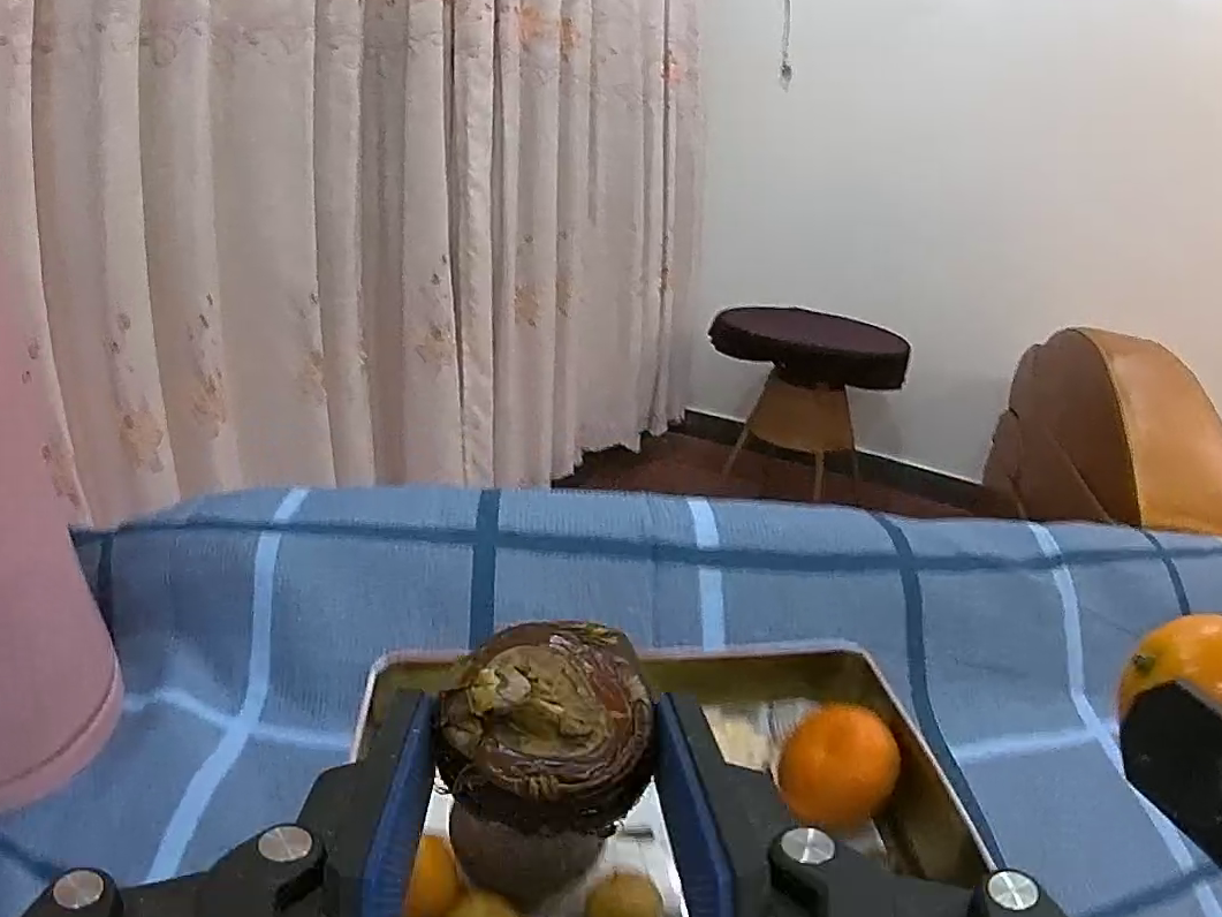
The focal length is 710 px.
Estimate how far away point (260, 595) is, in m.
0.316
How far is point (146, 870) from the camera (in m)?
0.208
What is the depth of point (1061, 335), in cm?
129.8
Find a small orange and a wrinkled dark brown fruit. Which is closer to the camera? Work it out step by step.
Small orange: at (841, 760), depth ~ 22.9 cm
Wrinkled dark brown fruit: at (546, 713), depth ~ 10.7 cm
Compare the depths: 10.7 < 22.9
Closer to the camera: wrinkled dark brown fruit
